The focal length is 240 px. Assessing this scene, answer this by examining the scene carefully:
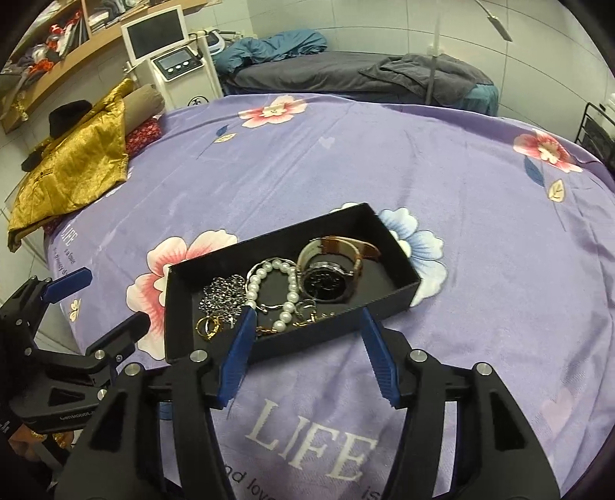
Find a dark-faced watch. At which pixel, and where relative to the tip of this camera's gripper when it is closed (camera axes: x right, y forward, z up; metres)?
(327,282), offset (0.015, 0.054, 0.010)

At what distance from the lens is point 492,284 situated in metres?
0.166

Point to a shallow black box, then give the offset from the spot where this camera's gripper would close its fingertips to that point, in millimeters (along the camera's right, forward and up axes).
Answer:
(307, 342), offset (0, 35, -32)

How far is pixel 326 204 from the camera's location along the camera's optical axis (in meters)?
0.276

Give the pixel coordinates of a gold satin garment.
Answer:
[77, 169]

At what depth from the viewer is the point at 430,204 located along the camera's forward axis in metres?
0.244

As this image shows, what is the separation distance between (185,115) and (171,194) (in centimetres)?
47.0

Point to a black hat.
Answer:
(71, 114)

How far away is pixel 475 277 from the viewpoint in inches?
6.93

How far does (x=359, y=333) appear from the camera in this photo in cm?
17.4

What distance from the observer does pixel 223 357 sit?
7.8cm

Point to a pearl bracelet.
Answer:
(253, 287)

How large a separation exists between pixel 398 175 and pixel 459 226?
110mm

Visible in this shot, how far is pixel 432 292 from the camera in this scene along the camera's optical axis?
180 millimetres

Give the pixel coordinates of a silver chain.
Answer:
(225, 294)

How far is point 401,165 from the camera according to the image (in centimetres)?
29.8

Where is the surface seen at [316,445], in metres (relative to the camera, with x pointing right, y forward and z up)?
(0.007, 0.123, -0.137)

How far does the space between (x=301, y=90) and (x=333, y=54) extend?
58.4 centimetres

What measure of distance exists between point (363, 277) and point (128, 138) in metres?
0.689

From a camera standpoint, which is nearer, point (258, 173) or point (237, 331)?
point (237, 331)

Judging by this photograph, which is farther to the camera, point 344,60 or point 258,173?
point 344,60

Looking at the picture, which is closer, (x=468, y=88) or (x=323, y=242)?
(x=323, y=242)

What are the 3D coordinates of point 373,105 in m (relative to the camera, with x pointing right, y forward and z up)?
(0.146, 0.431, 0.312)
